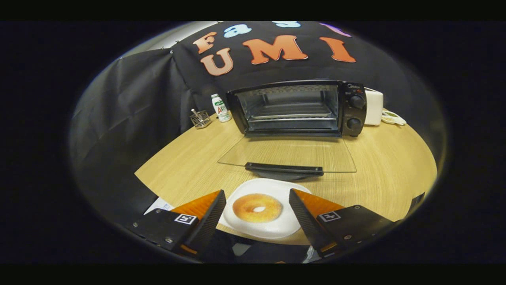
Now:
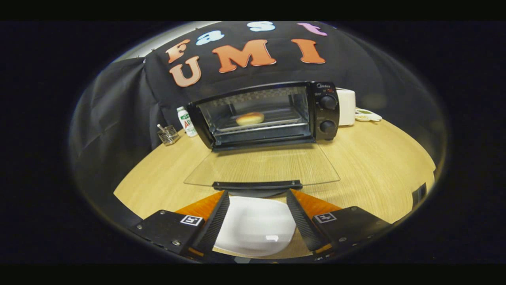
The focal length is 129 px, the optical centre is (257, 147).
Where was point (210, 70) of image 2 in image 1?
[242, 61]
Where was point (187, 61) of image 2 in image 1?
[218, 52]
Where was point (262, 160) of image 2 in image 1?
[290, 148]
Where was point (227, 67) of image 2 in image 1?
[259, 60]
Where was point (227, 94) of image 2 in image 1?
[263, 86]
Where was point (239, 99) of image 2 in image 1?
[274, 90]
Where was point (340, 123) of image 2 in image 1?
[366, 122]
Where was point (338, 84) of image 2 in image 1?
[369, 84]
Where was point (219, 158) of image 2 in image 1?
[251, 143]
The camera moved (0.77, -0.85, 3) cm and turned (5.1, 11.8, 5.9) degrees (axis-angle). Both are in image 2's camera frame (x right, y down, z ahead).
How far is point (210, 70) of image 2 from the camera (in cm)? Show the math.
Match in image 1: (242, 61)
Lens distortion: too large to triangulate
Depth: about 61.2 cm
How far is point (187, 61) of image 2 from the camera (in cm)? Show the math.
Match in image 1: (218, 52)
Lens distortion: too large to triangulate
Depth: about 55.7 cm
